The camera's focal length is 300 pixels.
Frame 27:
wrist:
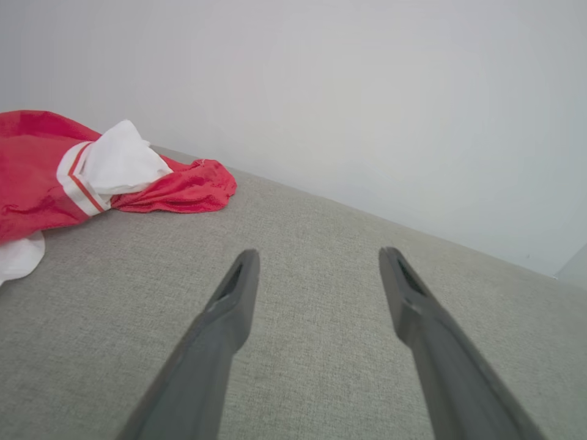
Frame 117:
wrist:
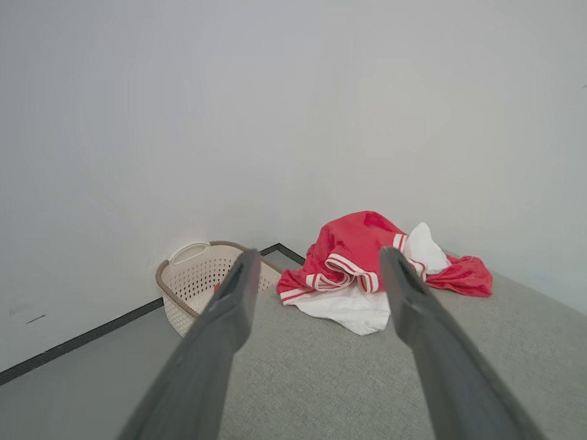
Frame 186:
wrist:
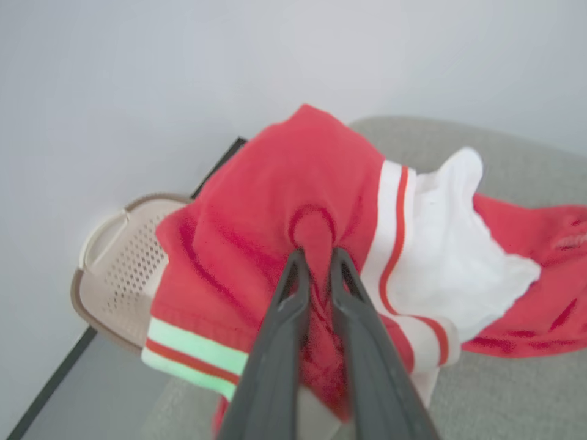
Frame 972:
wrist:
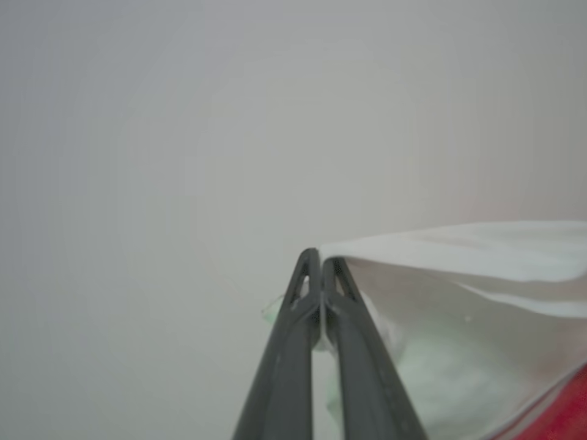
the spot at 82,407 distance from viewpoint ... 0.334 metres.
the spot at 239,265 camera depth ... 0.337 metres.
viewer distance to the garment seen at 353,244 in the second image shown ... 0.399 metres.
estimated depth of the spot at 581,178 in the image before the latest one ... 0.241 metres.
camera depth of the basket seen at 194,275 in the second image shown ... 0.784 metres.
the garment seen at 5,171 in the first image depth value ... 0.249 metres.
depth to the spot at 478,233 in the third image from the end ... 0.645 metres.
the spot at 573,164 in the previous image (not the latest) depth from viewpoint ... 0.252 metres.
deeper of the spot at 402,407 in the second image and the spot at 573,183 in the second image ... The spot at 573,183 in the second image.
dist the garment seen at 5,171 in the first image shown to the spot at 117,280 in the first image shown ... 0.126 metres.
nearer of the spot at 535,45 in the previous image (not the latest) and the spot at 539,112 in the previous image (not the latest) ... The spot at 535,45 in the previous image (not the latest).
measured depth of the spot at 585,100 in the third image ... 0.285 metres.
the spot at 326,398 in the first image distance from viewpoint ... 0.209 metres.
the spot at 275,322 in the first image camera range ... 0.245 metres.
